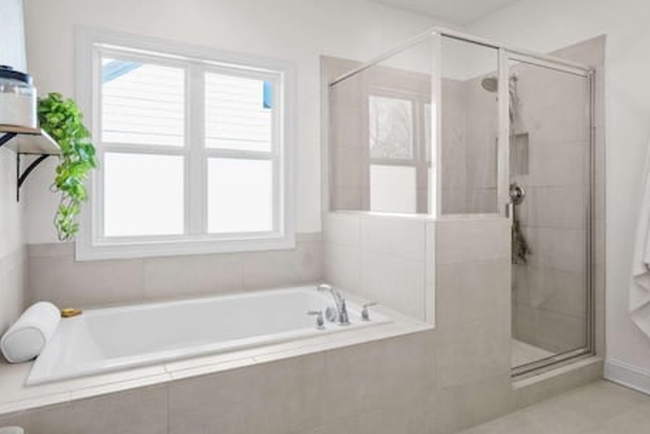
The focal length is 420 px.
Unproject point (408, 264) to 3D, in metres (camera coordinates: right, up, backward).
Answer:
(0.46, -0.26, -2.28)

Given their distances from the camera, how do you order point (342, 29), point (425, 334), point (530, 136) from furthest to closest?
point (342, 29)
point (530, 136)
point (425, 334)

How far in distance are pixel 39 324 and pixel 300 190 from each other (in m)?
1.71

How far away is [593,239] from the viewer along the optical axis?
2.74m

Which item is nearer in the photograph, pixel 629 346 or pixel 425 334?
pixel 425 334

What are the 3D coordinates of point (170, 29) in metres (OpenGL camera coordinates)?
(-0.95, 1.16, -2.56)

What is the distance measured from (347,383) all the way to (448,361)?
1.97 feet

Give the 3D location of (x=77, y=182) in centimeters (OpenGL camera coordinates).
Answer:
(-123, 18, -211)

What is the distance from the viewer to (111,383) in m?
1.52

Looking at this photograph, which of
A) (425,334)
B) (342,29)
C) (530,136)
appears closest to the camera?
(425,334)

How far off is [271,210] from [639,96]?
97.0 inches

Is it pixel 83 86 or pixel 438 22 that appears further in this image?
pixel 438 22

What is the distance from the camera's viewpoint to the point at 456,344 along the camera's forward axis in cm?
217

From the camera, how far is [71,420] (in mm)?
1412

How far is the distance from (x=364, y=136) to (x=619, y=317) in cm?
202

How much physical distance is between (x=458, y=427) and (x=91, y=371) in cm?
173

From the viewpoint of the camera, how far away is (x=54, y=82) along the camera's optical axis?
91.4 inches

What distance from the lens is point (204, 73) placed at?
2730mm

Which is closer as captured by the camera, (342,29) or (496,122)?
(496,122)

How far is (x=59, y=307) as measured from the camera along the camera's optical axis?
7.84 feet

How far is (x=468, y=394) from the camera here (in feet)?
7.19

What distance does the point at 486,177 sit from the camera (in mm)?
2300

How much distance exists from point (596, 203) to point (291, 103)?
218cm
